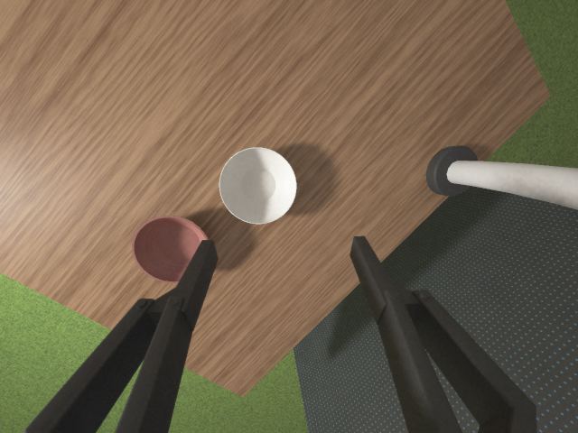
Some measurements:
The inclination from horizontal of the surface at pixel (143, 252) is 58 degrees.
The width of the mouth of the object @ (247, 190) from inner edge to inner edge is 11.6 cm.
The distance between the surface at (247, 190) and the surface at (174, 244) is 15.5 cm.
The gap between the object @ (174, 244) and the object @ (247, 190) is 5.2 cm.
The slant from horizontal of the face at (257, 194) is 0 degrees.
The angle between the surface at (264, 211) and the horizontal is 37 degrees.
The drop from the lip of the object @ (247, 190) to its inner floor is 3.0 cm.
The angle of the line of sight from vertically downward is 17 degrees.
